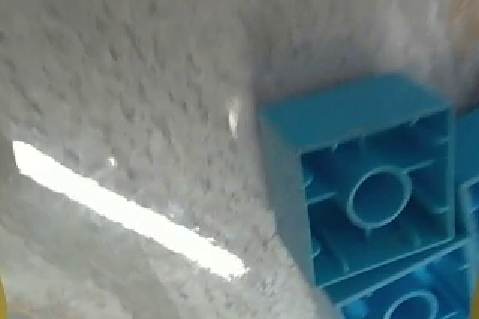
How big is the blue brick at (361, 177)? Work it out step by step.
Physical span ≈ 3.9 cm
Edge pixels: (271, 200), (451, 155)
Span in the image = √((451 - 271)² + (200 - 155)²) = 186 px
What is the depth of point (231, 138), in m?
0.124
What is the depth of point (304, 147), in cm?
10.6
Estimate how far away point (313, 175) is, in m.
0.111
